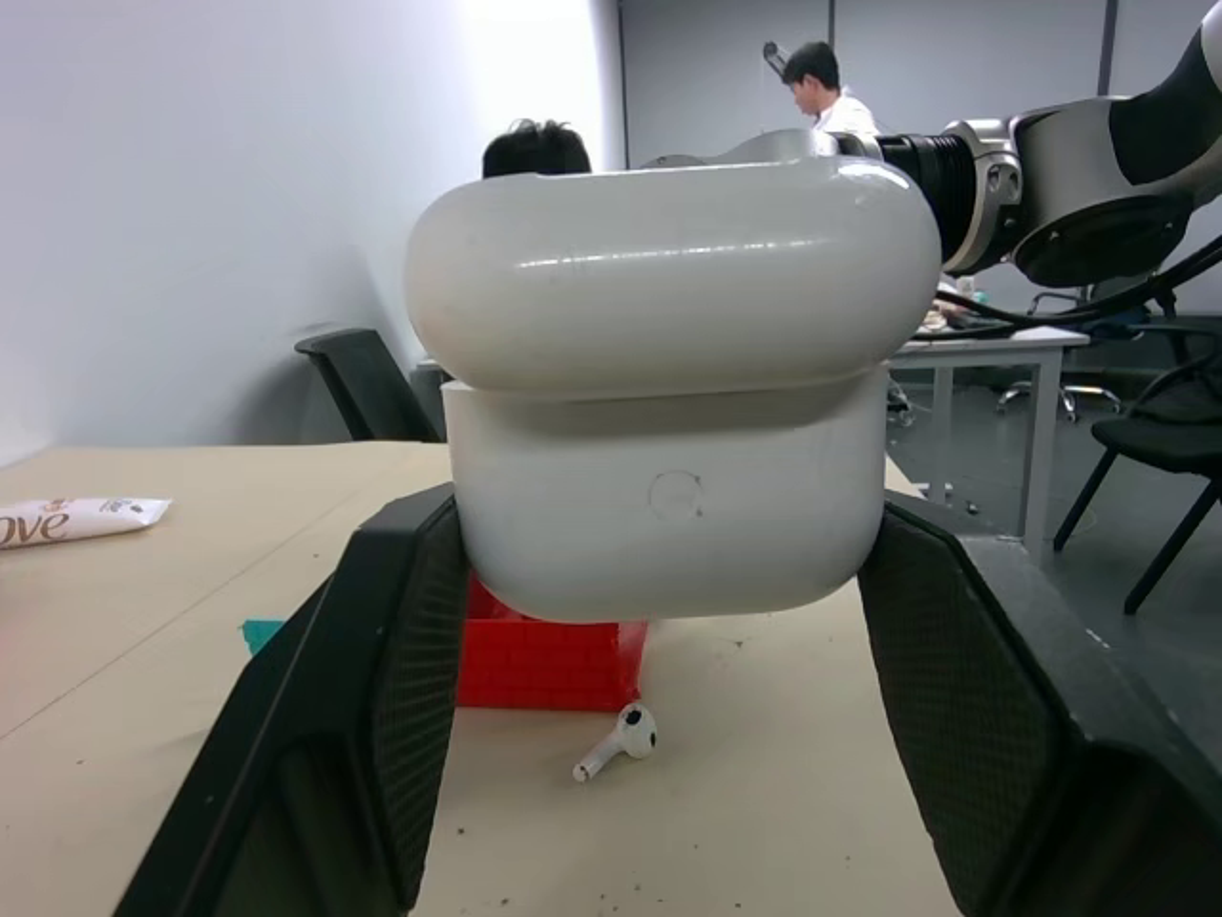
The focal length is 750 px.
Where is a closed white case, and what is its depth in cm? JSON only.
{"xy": [669, 383], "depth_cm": 7.4}
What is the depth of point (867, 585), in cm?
9.5
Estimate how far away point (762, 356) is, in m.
0.072
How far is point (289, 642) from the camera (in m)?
0.067
